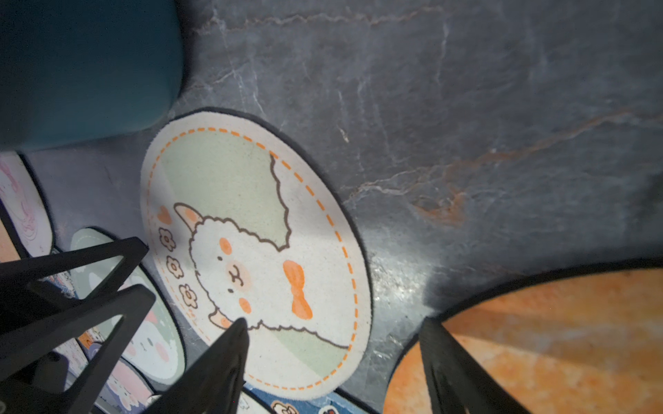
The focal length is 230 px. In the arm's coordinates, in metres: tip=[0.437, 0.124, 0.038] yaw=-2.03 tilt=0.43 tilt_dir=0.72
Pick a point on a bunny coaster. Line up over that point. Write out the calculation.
Bunny coaster: pixel (254, 247)
Going straight down, the gripper lands at: (351, 297)
Error right in the picture: about -0.059 m
Error up in the picture: about 0.014 m
Picture right, in the arm's axes = (cos(yaw), sin(yaw)) = (cos(-2.03), sin(-2.03)) = (-0.443, -0.896)
Picture up, in the arm's axes = (-sin(yaw), cos(yaw)) = (0.896, -0.443)
Move = error right * picture right + error up * picture up = -0.059 * (-0.443, -0.896) + 0.014 * (0.896, -0.443) = (0.039, 0.047) m
New position = tip + move = (0.437, 0.124) + (0.039, 0.047) = (0.476, 0.171) m
Length of the move = sqrt(0.039^2 + 0.047^2) = 0.061 m
Lined up to begin with (within 0.02 m)? 0.061 >= 0.02, so no
